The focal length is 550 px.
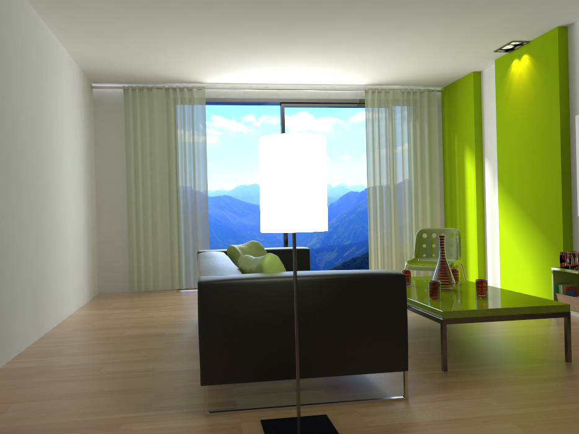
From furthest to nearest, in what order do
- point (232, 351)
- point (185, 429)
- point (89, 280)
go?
point (89, 280) > point (232, 351) > point (185, 429)

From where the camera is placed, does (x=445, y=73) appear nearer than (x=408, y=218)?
Yes

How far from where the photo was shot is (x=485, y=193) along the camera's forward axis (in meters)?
6.74

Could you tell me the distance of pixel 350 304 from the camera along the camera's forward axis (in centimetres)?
261

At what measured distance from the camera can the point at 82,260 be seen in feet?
19.6

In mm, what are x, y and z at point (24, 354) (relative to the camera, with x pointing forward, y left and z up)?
(3785, 1849, -956)

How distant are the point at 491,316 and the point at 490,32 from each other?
10.7ft

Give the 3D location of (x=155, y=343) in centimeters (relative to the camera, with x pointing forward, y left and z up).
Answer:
(401, 99, -93)

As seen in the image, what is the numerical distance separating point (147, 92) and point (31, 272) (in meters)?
3.38

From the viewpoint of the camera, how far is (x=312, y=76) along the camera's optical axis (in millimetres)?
6754

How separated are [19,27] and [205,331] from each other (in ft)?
9.59

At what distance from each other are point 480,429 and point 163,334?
2719 millimetres

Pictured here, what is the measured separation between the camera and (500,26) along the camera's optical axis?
5132 mm

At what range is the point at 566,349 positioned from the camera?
10.8 feet

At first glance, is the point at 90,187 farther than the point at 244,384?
Yes

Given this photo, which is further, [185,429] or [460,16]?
[460,16]

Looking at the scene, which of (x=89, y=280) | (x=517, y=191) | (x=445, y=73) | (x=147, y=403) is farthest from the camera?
(x=445, y=73)

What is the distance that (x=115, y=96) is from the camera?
272 inches

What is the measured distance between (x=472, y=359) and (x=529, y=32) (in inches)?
139

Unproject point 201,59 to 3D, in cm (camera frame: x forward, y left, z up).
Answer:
(591, 95, 171)

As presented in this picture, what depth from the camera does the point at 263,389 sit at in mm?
2881

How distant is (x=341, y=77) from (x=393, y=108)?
942mm

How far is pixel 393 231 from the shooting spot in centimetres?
739
